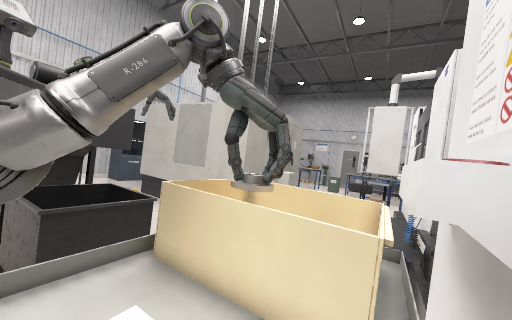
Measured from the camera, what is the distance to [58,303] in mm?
261

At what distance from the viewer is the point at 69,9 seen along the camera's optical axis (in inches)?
184.58

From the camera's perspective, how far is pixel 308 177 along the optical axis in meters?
12.225

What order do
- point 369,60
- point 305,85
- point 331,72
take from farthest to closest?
1. point 305,85
2. point 331,72
3. point 369,60

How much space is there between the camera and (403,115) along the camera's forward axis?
2.485 m

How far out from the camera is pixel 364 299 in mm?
222

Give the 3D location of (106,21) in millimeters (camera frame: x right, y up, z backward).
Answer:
(-3647, 3379, -5305)

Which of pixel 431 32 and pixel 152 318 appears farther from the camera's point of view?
pixel 431 32

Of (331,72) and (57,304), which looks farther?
(331,72)

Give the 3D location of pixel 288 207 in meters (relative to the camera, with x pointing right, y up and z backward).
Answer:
(0.087, -0.127, -0.581)

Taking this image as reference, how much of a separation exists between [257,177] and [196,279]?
7.39 inches

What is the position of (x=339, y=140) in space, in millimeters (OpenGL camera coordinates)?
(4503, 1052, -11726)

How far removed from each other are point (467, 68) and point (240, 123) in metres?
0.846

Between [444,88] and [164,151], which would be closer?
[444,88]

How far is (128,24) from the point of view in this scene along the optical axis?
5737 millimetres

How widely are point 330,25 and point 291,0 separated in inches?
65.89

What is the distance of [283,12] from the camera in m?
6.755

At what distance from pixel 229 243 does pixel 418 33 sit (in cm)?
939.3

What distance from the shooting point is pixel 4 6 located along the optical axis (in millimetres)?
615

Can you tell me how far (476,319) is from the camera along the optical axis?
44.9 centimetres

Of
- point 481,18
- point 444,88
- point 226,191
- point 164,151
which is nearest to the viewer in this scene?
point 226,191

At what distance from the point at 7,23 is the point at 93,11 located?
20.324ft

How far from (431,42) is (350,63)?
10.920 ft
